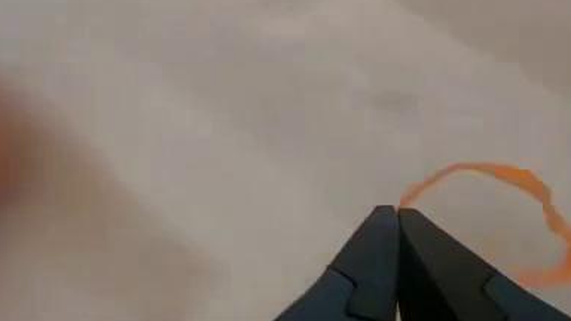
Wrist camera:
- From where this photo was taken, how far away is the spot at pixel (167,155)?
A: 23.5 cm B: 49.7 cm
- A: 23.5 cm
- what is distance between the spot at pixel (97,122) and the spot at pixel (260,5)
A: 3.7 cm B: 10.0 cm C: 6.1 cm
- B: 10.0 cm
- Find the distance between the spot at pixel (369,286) and the camera.
A: 6.7 cm B: 10.5 cm
- A: 6.7 cm
- When you look at this picture and think about how far things are from the camera, which would you say is nearer, the spot at pixel (11,24) or the spot at pixel (260,5)?
A: the spot at pixel (260,5) B: the spot at pixel (11,24)
- A: the spot at pixel (260,5)
- how far between the spot at pixel (186,103) and the spot at pixel (11,24)
A: 26.6 cm B: 120.6 cm C: 12.5 cm D: 56.6 cm
- C: 12.5 cm
